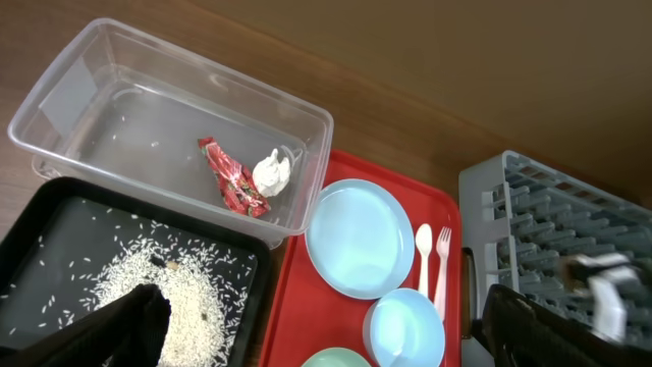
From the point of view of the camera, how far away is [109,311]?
74 mm

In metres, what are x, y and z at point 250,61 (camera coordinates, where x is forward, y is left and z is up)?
(0.572, 0.134, 0.213)

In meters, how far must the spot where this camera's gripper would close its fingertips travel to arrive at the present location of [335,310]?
0.398

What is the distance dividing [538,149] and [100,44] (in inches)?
34.19

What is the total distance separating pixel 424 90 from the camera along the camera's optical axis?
0.666 m

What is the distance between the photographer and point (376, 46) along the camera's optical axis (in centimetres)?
59.1

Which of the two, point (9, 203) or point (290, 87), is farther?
point (290, 87)

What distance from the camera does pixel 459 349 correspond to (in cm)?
50.8

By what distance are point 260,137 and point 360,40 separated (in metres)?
0.253

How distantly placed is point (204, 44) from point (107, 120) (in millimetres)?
205

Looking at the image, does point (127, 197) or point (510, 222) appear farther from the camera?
point (510, 222)

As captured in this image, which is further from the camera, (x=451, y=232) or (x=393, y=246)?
(x=451, y=232)

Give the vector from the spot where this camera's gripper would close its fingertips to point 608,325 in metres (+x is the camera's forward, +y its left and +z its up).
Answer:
(0.188, -0.245, -0.089)

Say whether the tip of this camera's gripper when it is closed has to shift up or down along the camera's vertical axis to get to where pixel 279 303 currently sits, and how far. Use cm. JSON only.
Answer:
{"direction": "down", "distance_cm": 12.4}

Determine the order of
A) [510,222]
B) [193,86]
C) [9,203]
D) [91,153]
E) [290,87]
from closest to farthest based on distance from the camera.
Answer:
[9,203] < [91,153] < [193,86] < [510,222] < [290,87]

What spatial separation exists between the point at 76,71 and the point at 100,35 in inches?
2.10

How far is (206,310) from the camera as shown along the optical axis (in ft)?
1.329

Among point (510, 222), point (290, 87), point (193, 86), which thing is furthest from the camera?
point (290, 87)

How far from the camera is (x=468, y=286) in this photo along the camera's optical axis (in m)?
0.560

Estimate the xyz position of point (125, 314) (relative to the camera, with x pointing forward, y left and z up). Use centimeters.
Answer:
(7.6, 4.7, -3.0)

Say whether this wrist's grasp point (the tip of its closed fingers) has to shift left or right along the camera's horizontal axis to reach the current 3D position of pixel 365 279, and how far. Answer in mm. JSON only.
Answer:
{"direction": "right", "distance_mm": 58}

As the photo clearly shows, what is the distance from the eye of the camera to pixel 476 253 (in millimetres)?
556

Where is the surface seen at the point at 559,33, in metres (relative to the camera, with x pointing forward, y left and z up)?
(0.514, -0.366, 0.238)

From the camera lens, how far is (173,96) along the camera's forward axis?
0.486 meters

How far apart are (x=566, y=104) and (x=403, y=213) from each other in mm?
411

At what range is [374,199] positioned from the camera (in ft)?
1.801

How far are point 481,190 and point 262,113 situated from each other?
402mm
